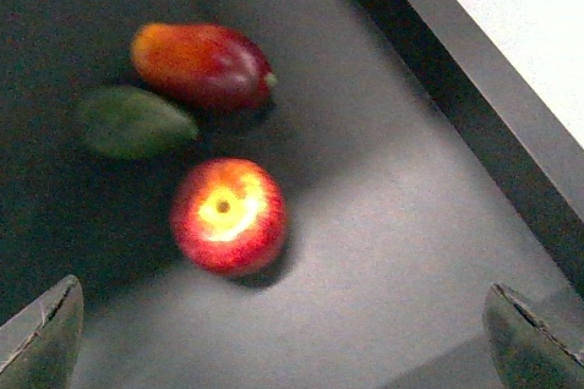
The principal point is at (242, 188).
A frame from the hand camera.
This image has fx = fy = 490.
- camera frame (x right, y up, z backward): where is the apple relative to the fingertip point, in inches?
= -0.7, 0.2, -8.2
- Starting at the gripper's fingertips, how far do you go along each camera axis (x right, y up, z backward) to get to the mango? Answer in inches as x, y, z.
= -1.5, 4.4, -9.9
